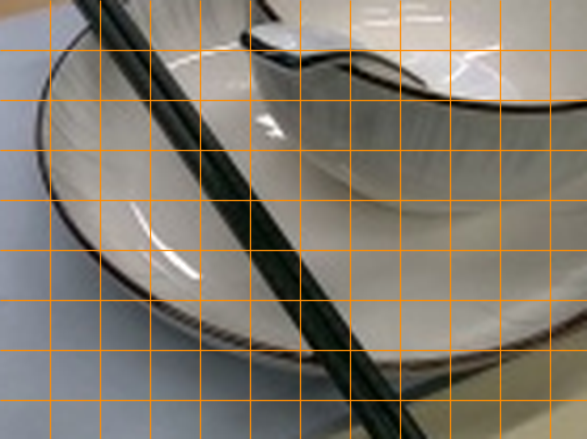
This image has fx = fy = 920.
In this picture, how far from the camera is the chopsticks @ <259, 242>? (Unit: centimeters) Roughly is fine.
Roughly 23 centimetres.
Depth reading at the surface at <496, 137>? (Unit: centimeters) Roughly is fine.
Roughly 22 centimetres.
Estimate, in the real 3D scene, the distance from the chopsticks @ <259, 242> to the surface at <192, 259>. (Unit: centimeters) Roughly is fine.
Roughly 4 centimetres.
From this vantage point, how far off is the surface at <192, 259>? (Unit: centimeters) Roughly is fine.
Roughly 26 centimetres.
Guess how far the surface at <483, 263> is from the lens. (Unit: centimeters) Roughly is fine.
Roughly 27 centimetres.
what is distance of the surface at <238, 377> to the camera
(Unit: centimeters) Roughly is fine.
Roughly 24 centimetres.
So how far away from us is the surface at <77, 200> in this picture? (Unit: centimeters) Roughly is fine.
Roughly 25 centimetres.
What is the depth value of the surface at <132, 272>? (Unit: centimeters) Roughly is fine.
Roughly 24 centimetres.
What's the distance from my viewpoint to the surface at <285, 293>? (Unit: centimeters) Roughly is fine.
Roughly 22 centimetres.
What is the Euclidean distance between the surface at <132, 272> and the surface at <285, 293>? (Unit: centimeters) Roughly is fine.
Roughly 5 centimetres.
